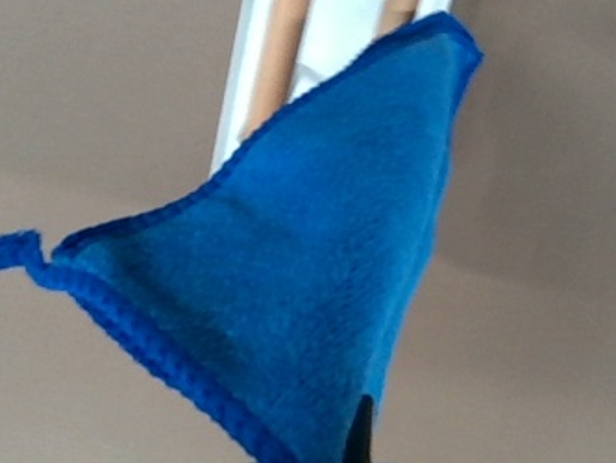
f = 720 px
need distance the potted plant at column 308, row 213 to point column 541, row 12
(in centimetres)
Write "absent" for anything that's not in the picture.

absent

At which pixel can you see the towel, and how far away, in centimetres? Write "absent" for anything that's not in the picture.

column 300, row 278, 20.0 centimeters

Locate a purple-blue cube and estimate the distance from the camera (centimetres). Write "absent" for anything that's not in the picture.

absent

